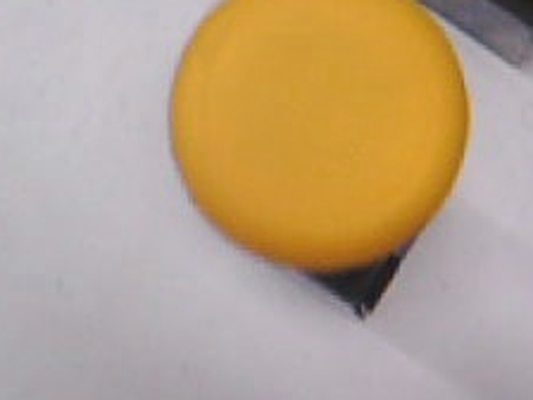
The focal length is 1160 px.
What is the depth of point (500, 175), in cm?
22.4
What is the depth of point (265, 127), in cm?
14.5
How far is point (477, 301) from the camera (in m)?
0.22
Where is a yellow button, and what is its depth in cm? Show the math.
Location: (317, 96)
Edge pixels: (172, 119), (467, 119)
Span in pixels = 467 − 172 = 295 px
Actual span ≈ 3.7 cm
Distance from the camera = focal length × actual span ÷ span in pixels = 1160 × 3.7 ÷ 295 = 14.5 cm
